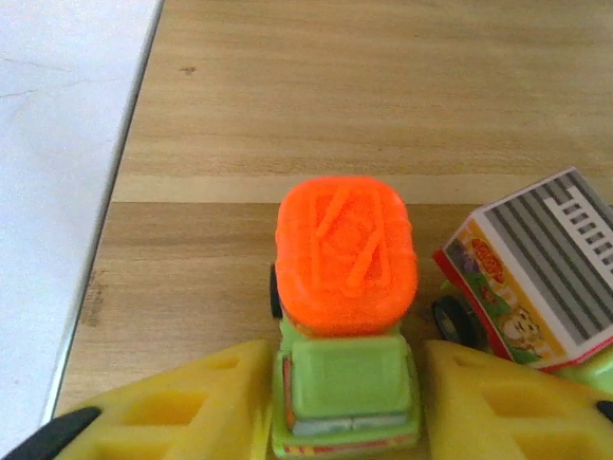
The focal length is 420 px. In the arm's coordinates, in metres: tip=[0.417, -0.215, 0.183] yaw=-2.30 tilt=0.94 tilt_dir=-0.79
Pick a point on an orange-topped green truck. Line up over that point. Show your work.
Orange-topped green truck: pixel (344, 271)
Going straight down, the gripper lands at: (345, 360)
Error right in the image ≈ -0.002 m
Error up in the image ≈ 0.009 m
Image right, in the arm's axes = (cos(yaw), sin(yaw)) = (cos(-2.30), sin(-2.30)) = (-0.666, -0.746)
Image up, in the arm's axes = (-sin(yaw), cos(yaw)) = (0.746, -0.666)
Move = error right · image right + error up · image up = -0.002 · (-0.666, -0.746) + 0.009 · (0.746, -0.666) = (0.008, -0.005) m
New position = tip + move = (0.417, -0.215) + (0.008, -0.005) = (0.425, -0.220) m
Distance to move = √(0.008² + (-0.005)²) = 0.009 m
Lined up to begin with (within 0.02 m)? 0.009 < 0.02, so yes
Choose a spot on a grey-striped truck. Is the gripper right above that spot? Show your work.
Grey-striped truck: pixel (560, 263)
Going straight down, the gripper lands at: (345, 360)
Error right in the image ≈ 0.035 m
Error up in the image ≈ 0.011 m
Image right, in the arm's axes = (cos(yaw), sin(yaw)) = (cos(-2.30), sin(-2.30)) = (-0.666, -0.746)
Image up, in the arm's axes = (-sin(yaw), cos(yaw)) = (0.746, -0.666)
Move = error right · image right + error up · image up = 0.035 · (-0.666, -0.746) + 0.011 · (0.746, -0.666) = (-0.015, -0.033) m
New position = tip + move = (0.417, -0.215) + (-0.015, -0.033) = (0.402, -0.248) m
Distance to move = √((-0.015)² + (-0.033)²) = 0.036 m
Lined up (within 0.02 m)? 0.036 ≥ 0.02, so no
